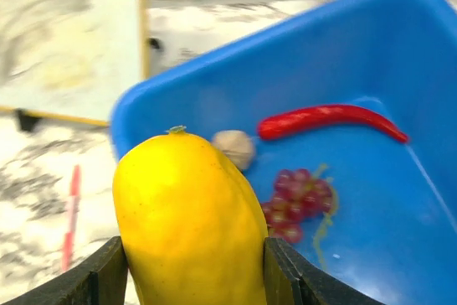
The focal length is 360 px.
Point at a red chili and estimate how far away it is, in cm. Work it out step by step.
Position in the image: (331, 120)
Opposite edges: (261, 121), (394, 124)
Apparent size = √((394 − 261)² + (124 − 121)²) = 133 px
Real size ≈ 14.3 cm
Depth = focal length × real size / apparent size = 360 × 14.3 / 133 = 38.7 cm
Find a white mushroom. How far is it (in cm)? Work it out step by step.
Position in the image: (234, 147)
Opposite edges: (221, 130), (252, 160)
Apparent size = √((252 − 221)² + (160 − 130)²) = 43 px
Real size ≈ 4.7 cm
Depth = focal length × real size / apparent size = 360 × 4.7 / 43 = 39.3 cm
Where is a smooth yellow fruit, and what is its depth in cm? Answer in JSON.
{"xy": [197, 247], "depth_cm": 12.6}
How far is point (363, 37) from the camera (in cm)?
35.0
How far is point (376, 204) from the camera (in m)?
0.38
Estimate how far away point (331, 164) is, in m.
0.40
